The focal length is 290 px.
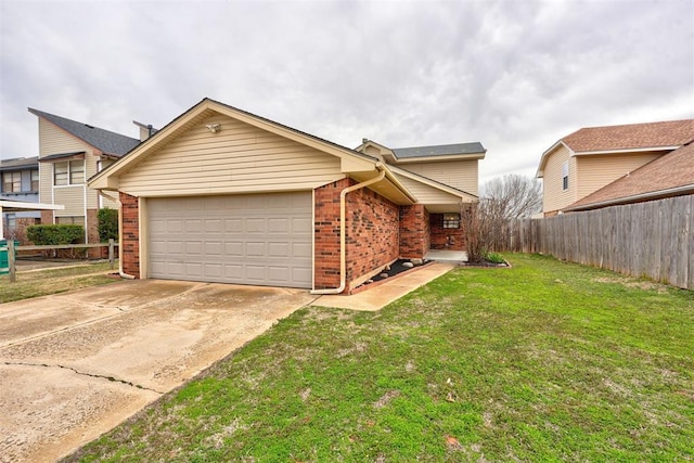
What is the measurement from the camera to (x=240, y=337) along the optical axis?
3.89 metres

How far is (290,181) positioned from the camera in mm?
6578

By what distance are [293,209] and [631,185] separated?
44.4ft

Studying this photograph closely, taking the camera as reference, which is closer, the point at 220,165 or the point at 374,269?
the point at 220,165

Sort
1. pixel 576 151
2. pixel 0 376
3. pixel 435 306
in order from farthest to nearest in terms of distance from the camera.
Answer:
1. pixel 576 151
2. pixel 435 306
3. pixel 0 376

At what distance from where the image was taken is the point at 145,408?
2408mm

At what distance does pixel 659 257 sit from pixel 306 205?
27.9 ft

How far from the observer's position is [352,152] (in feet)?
19.6

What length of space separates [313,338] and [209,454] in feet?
6.42

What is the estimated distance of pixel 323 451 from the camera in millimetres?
1920

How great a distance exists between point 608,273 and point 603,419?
861 cm

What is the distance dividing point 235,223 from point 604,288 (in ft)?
28.6

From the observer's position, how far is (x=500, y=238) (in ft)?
51.3

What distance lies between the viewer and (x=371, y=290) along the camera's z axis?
6.86 meters

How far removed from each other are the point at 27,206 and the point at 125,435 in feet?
54.3

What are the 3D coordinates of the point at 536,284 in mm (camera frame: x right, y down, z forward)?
(4628, 1299, 7191)

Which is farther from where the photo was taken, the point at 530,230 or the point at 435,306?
the point at 530,230

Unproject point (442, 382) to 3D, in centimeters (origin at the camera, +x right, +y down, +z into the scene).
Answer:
(90, 141, 275)

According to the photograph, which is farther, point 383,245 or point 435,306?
point 383,245

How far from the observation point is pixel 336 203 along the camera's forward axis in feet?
20.6

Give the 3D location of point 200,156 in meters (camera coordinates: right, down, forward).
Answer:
(-3.64, -1.85, 7.28)

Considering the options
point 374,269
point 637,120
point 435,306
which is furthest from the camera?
point 637,120

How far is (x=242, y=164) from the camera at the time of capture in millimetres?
6902
